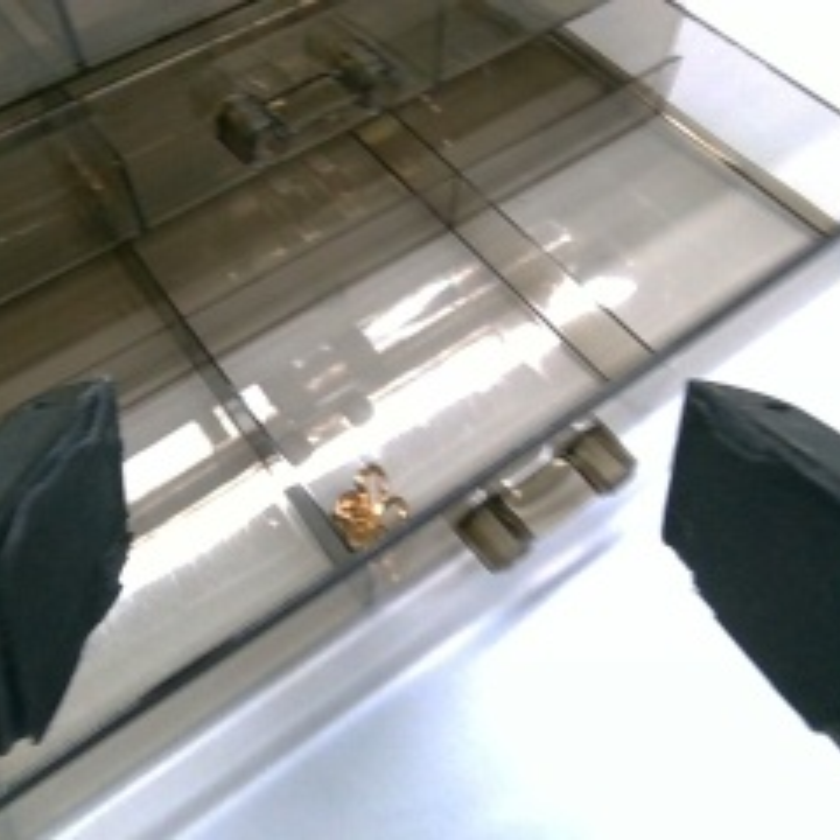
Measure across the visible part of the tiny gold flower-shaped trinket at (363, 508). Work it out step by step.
Actual span ≈ 1.3 cm
Edge pixels: (339, 528), (389, 489)
Apparent span = √((389 − 339)² + (528 − 489)²) = 63 px
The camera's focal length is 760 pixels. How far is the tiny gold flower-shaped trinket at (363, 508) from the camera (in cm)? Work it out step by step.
Depth = focal length × actual span / apparent span = 760 × 1.3 / 63 = 15.7 cm
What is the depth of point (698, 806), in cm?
12.5
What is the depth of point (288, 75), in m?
0.140
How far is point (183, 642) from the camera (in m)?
0.143
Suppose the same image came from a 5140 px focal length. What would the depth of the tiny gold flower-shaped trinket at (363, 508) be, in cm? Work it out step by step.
Depth = focal length × actual span / apparent span = 5140 × 1.3 / 63 = 106.1 cm
